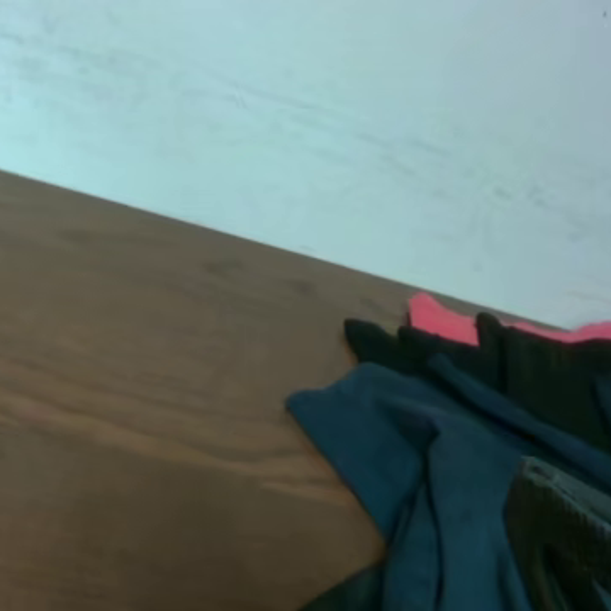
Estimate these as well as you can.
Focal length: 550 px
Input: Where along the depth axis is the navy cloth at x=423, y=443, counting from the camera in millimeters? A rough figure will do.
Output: around 342 mm
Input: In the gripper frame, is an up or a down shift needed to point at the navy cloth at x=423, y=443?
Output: down
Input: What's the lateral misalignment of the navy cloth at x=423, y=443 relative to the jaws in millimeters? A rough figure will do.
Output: right by 118 mm
